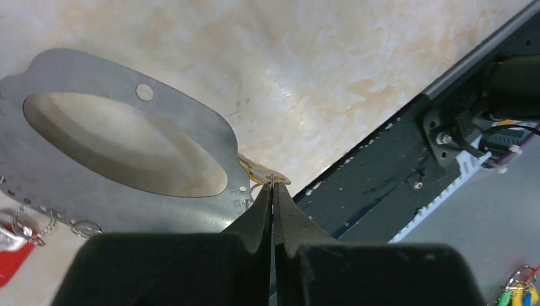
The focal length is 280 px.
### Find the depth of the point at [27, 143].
That's 167 millimeters.

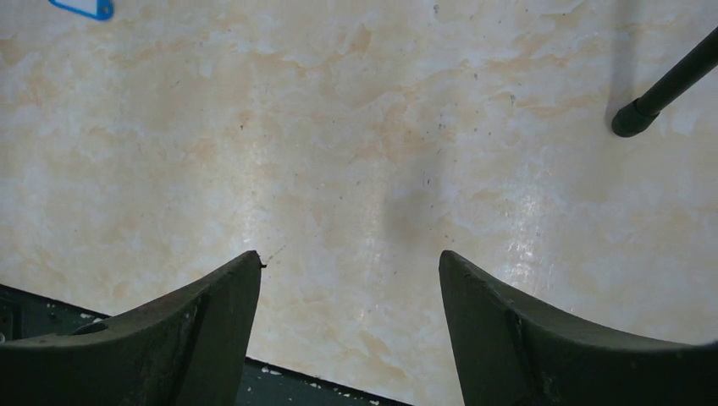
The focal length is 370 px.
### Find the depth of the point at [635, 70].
That's 235 millimeters.

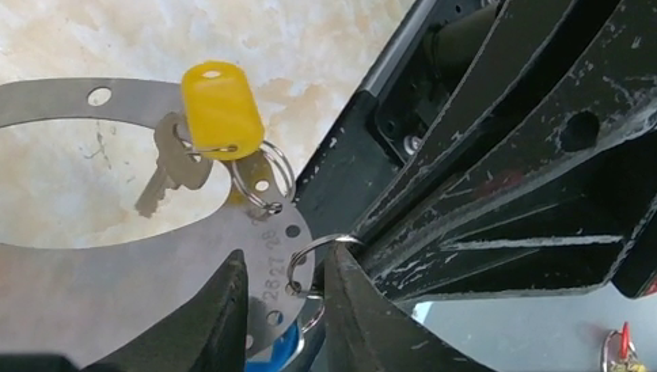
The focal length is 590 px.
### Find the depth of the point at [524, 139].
That's 134 millimeters.

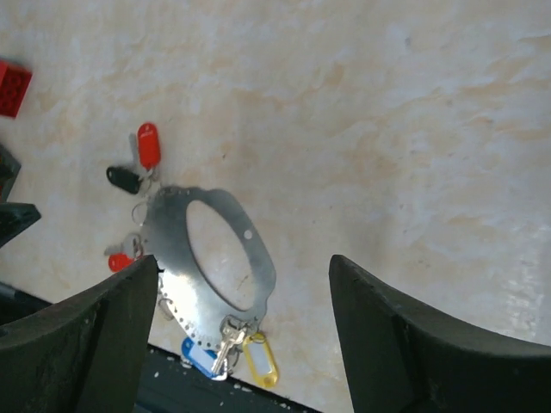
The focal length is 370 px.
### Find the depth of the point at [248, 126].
That's 332 millimeters.

